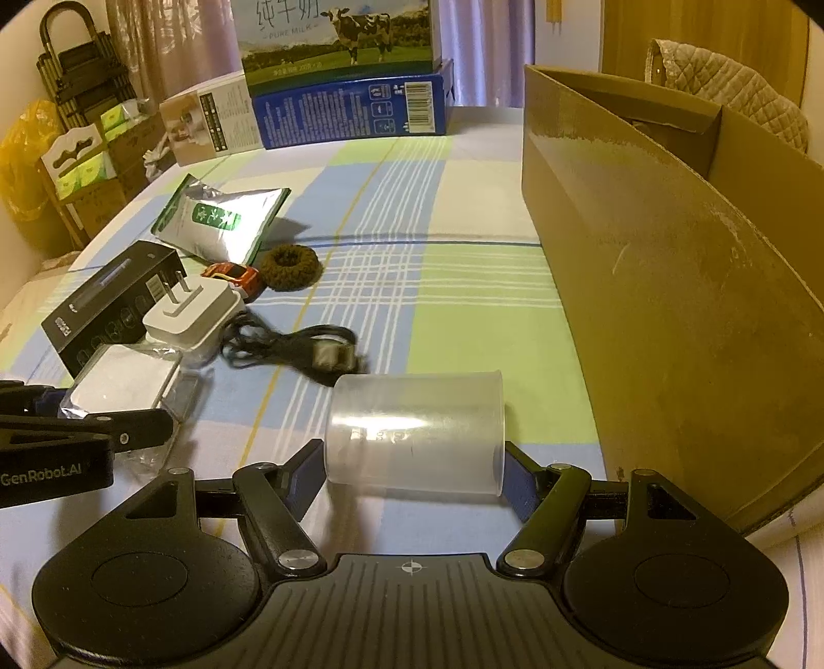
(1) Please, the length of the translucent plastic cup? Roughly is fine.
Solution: approximately 6 cm
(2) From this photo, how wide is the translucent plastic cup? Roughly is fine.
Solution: approximately 4 cm
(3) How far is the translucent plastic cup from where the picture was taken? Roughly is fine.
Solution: approximately 13 cm
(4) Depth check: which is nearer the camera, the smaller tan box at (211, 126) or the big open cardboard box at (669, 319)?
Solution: the big open cardboard box
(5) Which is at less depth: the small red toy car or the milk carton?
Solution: the small red toy car
